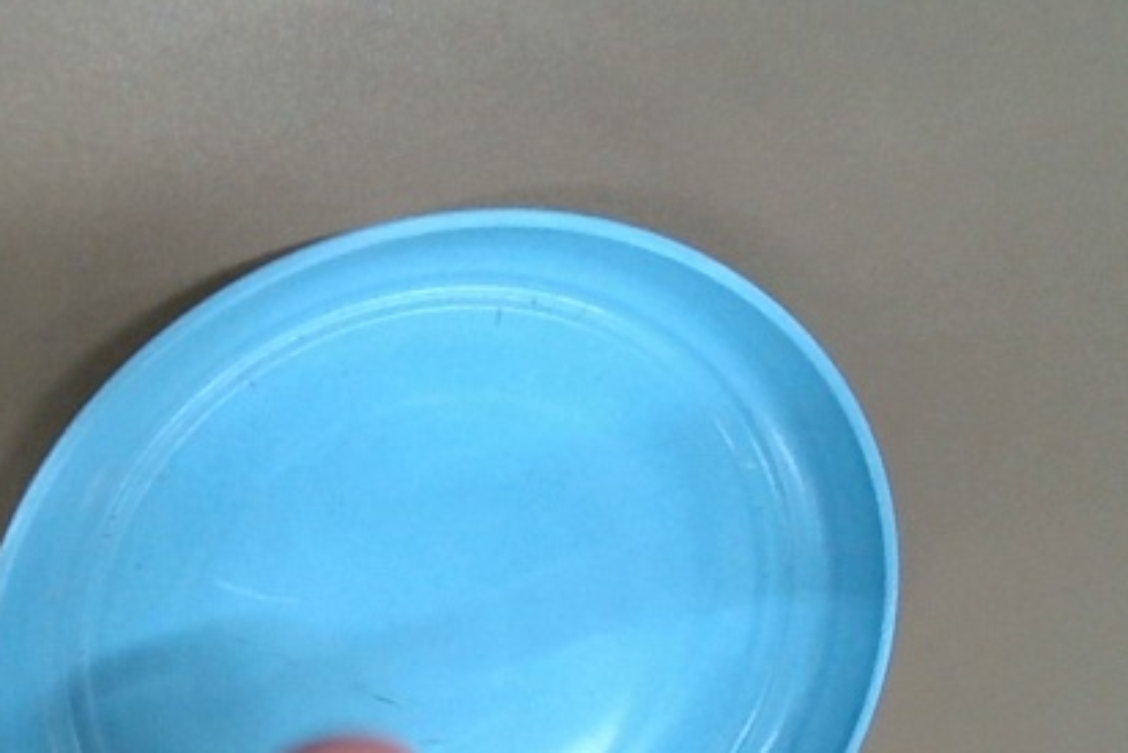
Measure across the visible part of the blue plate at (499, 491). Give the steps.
True span ~ 19.0 cm
Edges: (1, 553), (895, 611)
Apparent span = sqrt((895 - 1)**2 + (611 - 553)**2) = 896 px
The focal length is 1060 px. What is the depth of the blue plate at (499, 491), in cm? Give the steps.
Distance = focal length * true span / apparent span = 1060 * 19.0 / 896 = 22.5 cm
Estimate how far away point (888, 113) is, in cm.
22.7
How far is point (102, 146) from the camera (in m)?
0.19
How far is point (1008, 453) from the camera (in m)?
0.27
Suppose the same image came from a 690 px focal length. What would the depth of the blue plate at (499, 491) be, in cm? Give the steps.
Distance = focal length * true span / apparent span = 690 * 19.0 / 896 = 14.6 cm
